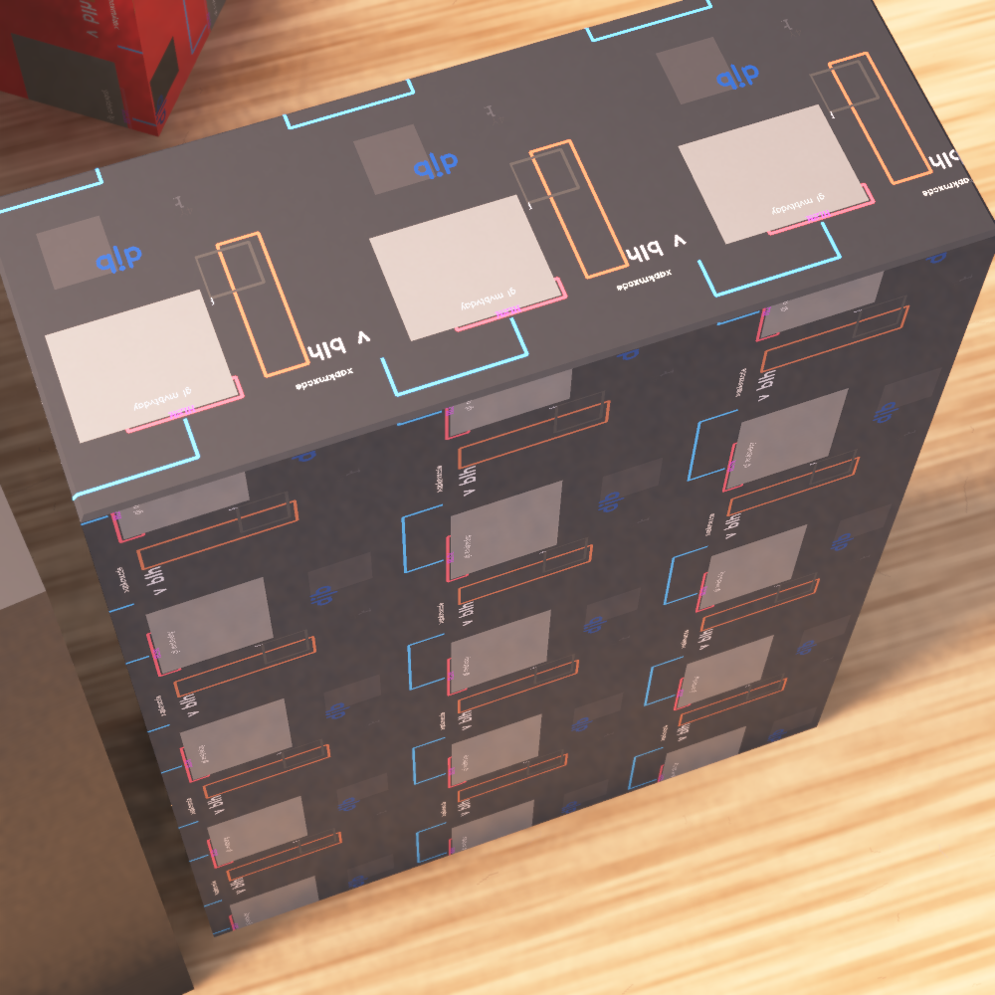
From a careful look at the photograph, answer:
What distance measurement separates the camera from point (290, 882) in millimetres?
530

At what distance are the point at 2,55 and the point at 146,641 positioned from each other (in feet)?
0.962

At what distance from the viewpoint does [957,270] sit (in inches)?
15.07

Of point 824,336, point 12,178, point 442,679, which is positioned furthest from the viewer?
point 12,178

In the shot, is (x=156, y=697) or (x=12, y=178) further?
(x=12, y=178)

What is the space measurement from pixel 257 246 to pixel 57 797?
10.7 cm

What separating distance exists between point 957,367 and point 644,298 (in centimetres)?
26.8

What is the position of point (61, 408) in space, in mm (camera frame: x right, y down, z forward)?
(-67, -14, 359)

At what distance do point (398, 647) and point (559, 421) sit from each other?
0.075m

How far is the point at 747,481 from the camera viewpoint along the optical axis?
0.427 meters

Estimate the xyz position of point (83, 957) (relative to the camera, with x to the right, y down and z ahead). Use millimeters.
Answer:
(-86, 96, 487)

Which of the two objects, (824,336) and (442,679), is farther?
(442,679)

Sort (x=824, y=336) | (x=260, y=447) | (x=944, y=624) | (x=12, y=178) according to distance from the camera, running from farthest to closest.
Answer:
(x=12, y=178)
(x=944, y=624)
(x=824, y=336)
(x=260, y=447)

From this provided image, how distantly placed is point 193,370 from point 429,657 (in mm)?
102

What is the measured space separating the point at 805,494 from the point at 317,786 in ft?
0.395

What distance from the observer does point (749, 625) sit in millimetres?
492

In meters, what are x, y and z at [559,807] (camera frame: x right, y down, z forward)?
(0.015, 0.073, 0.553)

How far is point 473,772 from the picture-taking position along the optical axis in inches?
20.08

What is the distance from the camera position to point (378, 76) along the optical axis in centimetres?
65.9

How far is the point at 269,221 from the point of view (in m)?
0.375

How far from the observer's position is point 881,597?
58.8 centimetres

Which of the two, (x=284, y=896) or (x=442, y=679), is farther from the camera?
(x=284, y=896)

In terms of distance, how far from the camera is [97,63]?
2.052 ft
